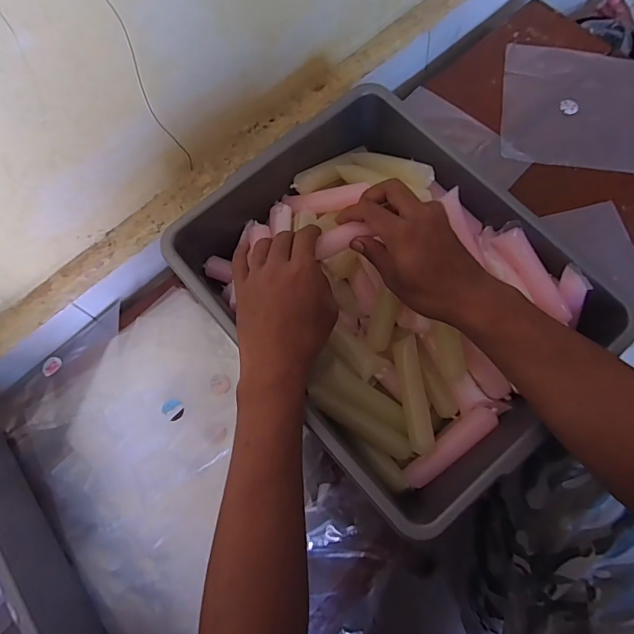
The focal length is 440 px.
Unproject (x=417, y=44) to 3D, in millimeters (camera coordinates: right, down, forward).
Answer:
(144, -394, 640)

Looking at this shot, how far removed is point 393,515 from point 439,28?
658 mm

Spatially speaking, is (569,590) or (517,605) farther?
(517,605)

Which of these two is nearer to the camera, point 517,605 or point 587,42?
point 517,605

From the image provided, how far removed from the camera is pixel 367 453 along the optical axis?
0.455 meters

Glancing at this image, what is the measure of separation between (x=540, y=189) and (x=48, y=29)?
56.8cm

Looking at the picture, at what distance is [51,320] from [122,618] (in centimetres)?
32.9

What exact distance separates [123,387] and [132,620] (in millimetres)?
235

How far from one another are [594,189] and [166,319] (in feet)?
1.919

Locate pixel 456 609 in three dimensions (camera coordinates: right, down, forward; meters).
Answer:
(0.216, 0.454, 0.689)

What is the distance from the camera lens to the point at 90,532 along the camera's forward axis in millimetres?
474

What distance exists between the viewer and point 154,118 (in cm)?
47.7

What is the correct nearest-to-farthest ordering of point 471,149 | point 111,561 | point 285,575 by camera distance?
1. point 285,575
2. point 111,561
3. point 471,149

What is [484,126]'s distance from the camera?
2.025 ft

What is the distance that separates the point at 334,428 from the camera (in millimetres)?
458

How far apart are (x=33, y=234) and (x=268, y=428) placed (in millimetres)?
341

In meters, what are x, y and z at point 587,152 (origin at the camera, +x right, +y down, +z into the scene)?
(0.372, -0.227, 0.611)

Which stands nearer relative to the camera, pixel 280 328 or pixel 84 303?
pixel 280 328

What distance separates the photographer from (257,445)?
35.2 cm

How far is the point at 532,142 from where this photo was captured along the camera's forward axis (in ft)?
2.008

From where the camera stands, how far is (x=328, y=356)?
46.9 centimetres

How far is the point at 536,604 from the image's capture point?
17.84 inches

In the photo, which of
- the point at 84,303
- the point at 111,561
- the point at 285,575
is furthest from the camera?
the point at 84,303
